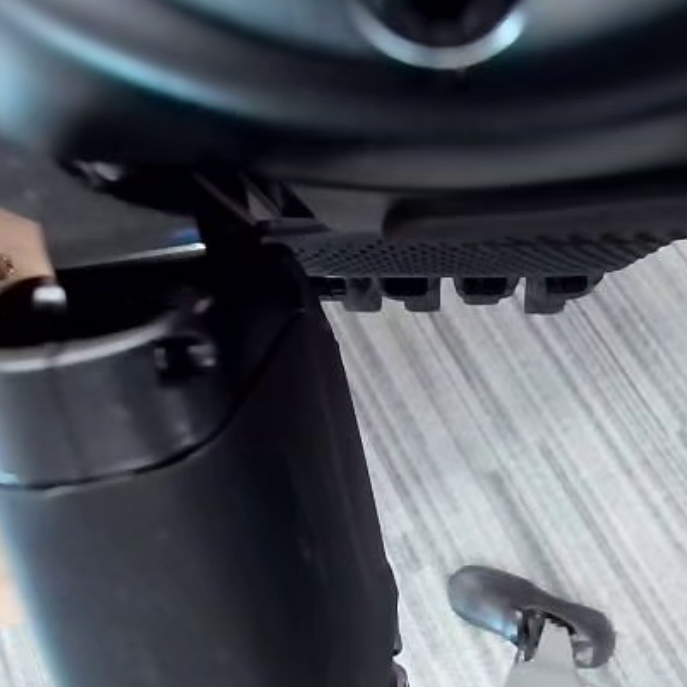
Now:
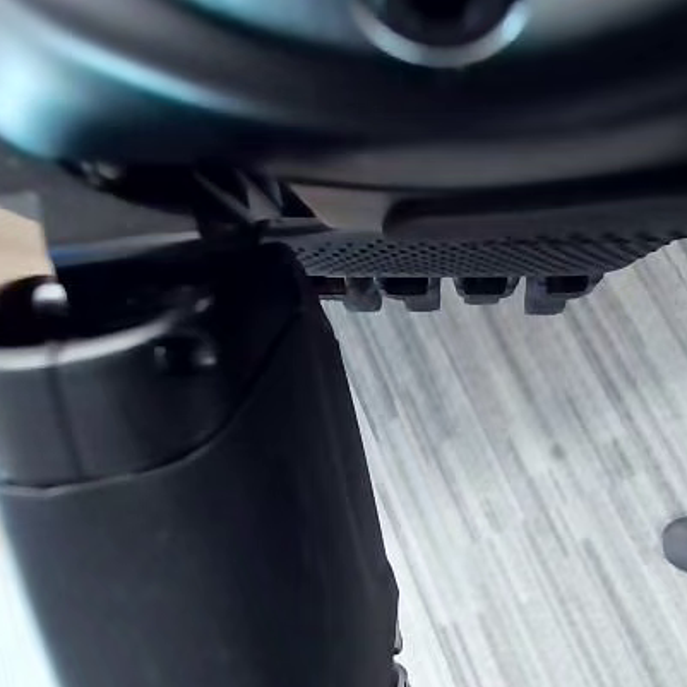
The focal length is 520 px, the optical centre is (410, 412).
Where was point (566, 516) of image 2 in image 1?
hidden
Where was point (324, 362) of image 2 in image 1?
on the gripper
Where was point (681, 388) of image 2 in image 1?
[455, 484]
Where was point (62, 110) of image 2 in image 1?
moved
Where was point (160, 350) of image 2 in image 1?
on the gripper
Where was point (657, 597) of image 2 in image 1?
out of view
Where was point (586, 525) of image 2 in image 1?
hidden
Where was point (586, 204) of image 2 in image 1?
on the gripper
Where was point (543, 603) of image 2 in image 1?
out of view
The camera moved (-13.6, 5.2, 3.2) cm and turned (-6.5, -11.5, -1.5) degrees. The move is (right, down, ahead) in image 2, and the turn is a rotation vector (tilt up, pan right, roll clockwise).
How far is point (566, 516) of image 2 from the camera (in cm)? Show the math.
Match in image 1: hidden, so can't triangulate
Estimated depth ~ 72.0 cm
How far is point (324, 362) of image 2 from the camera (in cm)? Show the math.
Match in image 1: it moves with the camera, so can't triangulate
Estimated depth ~ 6.4 cm
